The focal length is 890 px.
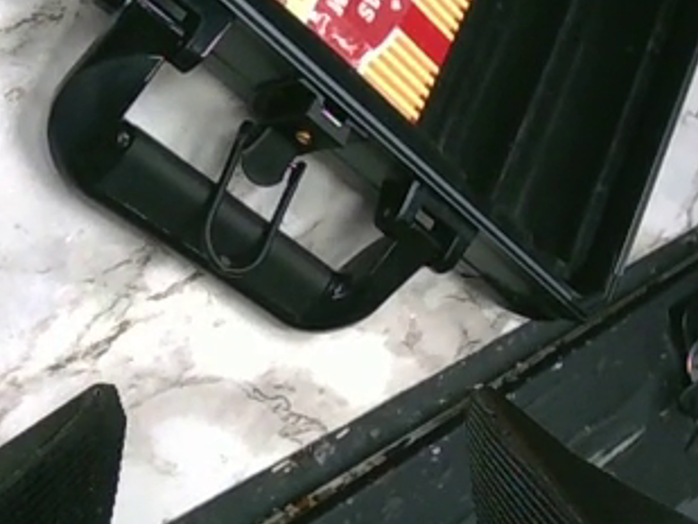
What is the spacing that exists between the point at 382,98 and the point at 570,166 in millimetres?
129

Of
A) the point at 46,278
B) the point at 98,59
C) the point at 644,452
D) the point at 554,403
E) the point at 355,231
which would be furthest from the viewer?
the point at 644,452

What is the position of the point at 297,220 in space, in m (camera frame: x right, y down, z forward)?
(-0.019, -0.015, 0.331)

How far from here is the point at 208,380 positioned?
0.31 metres

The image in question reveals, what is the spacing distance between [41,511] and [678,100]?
0.36 m

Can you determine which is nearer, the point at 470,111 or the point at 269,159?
the point at 269,159

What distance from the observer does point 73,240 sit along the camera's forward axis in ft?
0.91

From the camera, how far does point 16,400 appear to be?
267 mm

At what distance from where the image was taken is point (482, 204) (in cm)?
32.4

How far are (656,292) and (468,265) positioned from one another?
19.0 centimetres

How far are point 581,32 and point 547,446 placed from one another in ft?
1.06

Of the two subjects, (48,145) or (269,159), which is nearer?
(48,145)

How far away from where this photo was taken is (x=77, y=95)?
252 millimetres

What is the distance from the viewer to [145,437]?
11.62 inches

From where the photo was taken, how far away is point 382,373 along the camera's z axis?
36.1 centimetres

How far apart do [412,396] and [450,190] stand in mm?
102

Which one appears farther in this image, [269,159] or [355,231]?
[355,231]

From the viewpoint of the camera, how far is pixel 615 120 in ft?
1.30

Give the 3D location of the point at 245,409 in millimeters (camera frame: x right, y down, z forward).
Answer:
(-38, 54, 320)

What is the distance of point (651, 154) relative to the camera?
0.39 m

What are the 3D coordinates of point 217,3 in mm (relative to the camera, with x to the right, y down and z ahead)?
(-37, -73, 253)

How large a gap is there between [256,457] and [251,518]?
0.02 metres

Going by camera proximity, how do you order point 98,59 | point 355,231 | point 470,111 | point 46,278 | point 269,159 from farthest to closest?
point 470,111, point 355,231, point 269,159, point 46,278, point 98,59
